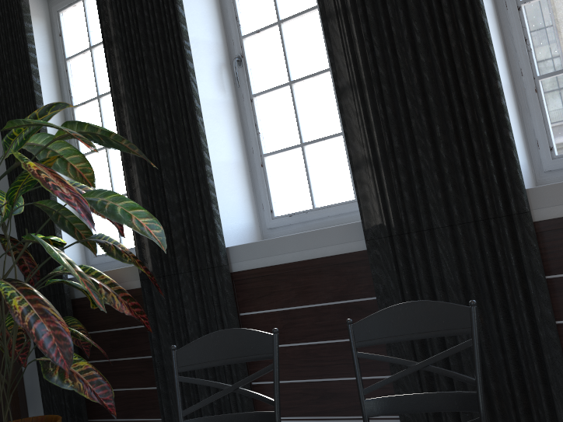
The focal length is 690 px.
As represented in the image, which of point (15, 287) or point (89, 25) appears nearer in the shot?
point (15, 287)

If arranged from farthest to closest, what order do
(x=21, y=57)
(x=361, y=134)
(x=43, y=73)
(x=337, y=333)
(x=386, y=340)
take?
(x=43, y=73) → (x=21, y=57) → (x=337, y=333) → (x=361, y=134) → (x=386, y=340)

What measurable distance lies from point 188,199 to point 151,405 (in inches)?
48.9

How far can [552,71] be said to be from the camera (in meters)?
2.92

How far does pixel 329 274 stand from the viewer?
323 centimetres

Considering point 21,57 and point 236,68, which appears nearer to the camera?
point 236,68

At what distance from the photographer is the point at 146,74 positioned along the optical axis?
3.70 m

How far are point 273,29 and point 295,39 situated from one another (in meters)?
0.16

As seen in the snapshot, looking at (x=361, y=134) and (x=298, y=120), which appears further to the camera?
(x=298, y=120)

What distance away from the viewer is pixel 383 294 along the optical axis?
3.00 m

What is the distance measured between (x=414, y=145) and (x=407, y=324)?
1130 mm

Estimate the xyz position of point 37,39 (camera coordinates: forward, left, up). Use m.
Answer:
(4.76, 1.69, 1.19)

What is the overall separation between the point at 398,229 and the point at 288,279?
0.69m

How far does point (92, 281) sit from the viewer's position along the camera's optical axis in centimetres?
352

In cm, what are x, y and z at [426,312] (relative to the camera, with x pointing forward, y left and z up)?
(189, -40, -28)

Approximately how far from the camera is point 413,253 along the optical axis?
290cm

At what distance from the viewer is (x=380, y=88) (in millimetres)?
2940

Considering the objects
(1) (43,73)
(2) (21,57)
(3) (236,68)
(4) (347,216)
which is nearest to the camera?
(4) (347,216)

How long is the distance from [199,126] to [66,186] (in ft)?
2.73

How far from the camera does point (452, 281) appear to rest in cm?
281

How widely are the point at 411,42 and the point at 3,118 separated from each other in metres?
2.94

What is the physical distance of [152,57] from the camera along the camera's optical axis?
146 inches

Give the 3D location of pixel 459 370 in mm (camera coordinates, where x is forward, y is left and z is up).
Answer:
(2809, -717, -640)
